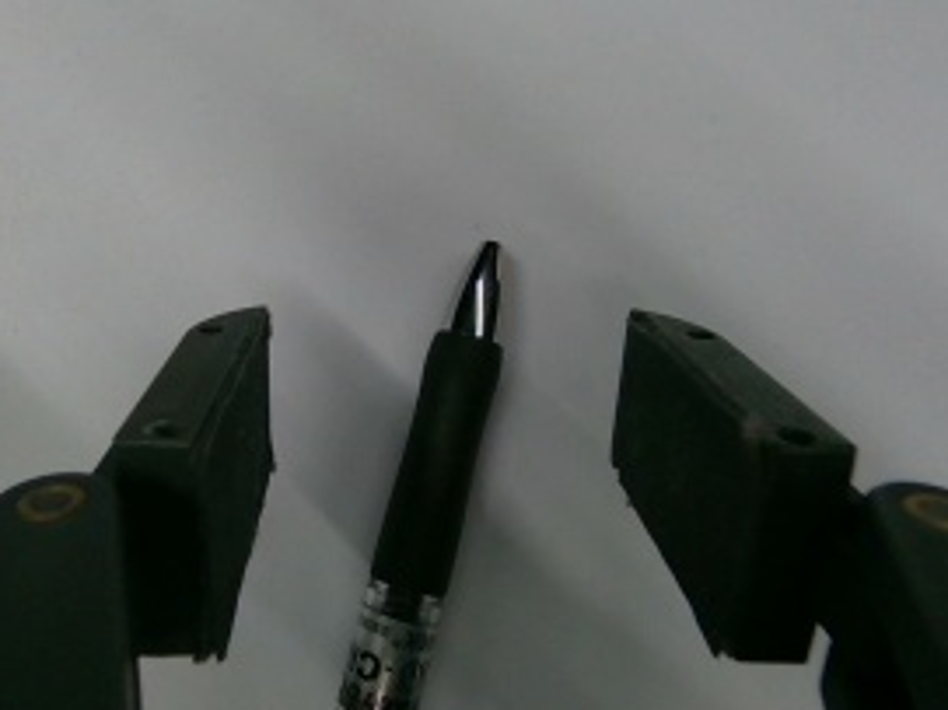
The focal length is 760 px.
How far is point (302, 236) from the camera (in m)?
0.131
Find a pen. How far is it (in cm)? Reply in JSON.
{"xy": [418, 526], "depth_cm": 11.3}
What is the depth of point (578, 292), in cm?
12.9
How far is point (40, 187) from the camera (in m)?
0.133
